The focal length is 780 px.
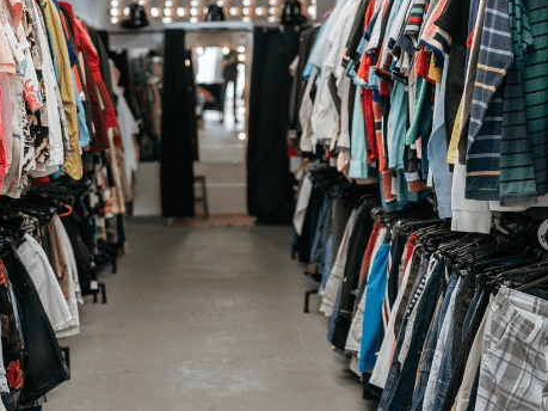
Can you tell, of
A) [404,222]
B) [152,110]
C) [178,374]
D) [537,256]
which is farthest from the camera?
[152,110]

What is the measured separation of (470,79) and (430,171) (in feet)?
1.89

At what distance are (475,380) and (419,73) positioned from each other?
105 cm

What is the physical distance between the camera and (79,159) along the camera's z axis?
13.3 feet

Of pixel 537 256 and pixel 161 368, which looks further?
pixel 161 368

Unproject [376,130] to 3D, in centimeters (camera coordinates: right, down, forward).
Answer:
(45, -33, 347)

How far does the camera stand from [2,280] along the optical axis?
3008 mm

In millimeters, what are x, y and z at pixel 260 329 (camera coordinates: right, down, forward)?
(-89, 777, 5017)

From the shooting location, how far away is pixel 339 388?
4.05 meters

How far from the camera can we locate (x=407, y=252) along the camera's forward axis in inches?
132

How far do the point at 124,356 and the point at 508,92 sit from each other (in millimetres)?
2874

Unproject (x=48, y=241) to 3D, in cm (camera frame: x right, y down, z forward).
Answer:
(-115, 19, 393)

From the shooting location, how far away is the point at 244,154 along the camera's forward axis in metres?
8.96

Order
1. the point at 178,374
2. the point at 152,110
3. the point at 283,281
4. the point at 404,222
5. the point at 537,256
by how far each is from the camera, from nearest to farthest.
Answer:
the point at 537,256 < the point at 404,222 < the point at 178,374 < the point at 283,281 < the point at 152,110

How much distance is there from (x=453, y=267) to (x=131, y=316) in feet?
9.49

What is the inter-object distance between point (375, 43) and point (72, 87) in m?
1.58

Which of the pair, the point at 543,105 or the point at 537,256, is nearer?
the point at 543,105

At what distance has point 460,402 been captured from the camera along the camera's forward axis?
103 inches

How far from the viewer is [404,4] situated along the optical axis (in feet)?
10.1

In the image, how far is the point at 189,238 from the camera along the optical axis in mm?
7952

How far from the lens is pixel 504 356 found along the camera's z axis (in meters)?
2.44

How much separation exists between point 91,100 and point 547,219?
293cm

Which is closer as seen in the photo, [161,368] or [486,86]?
[486,86]
